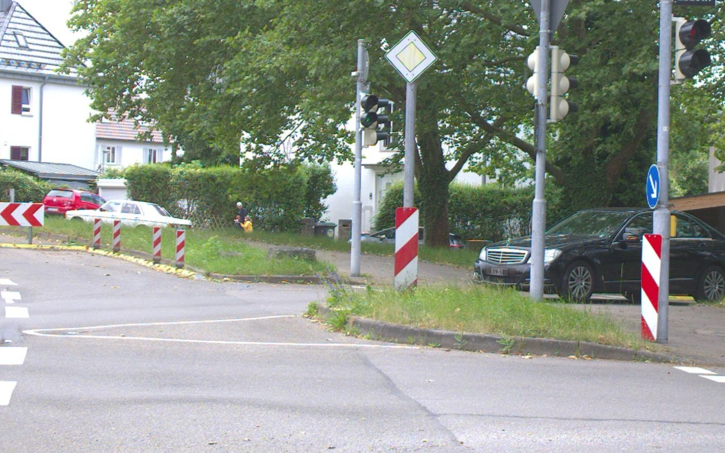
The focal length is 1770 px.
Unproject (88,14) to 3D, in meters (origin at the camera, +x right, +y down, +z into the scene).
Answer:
(-7.81, -5.99, 50.56)

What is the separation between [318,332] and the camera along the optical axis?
711 inches

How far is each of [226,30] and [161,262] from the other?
1211 centimetres

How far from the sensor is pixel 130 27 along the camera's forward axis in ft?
151

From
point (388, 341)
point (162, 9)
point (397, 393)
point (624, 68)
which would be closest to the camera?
point (397, 393)

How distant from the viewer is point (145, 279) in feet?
91.6

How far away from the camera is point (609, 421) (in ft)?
38.0

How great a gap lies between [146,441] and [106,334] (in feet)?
23.9

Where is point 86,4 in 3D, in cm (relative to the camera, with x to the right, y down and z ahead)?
(-765, -611, 4912)

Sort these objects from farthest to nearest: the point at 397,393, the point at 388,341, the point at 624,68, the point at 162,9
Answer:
the point at 162,9 > the point at 624,68 > the point at 388,341 > the point at 397,393

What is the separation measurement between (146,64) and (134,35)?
9.69ft

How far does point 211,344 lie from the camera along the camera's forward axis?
54.8 ft

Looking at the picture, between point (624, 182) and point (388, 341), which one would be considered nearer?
point (388, 341)

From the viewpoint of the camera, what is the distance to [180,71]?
4432 centimetres

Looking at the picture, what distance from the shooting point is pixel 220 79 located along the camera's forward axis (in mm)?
43970

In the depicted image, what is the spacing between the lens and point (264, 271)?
92.3 feet

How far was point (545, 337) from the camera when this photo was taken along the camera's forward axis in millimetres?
16165

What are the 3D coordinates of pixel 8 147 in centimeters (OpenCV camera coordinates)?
(-1486, -330, 7439)

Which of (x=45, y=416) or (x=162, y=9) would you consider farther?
(x=162, y=9)

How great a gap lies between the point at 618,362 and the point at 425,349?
177cm

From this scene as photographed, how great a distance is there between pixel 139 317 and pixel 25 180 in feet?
180

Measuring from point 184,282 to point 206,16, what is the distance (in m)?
18.0
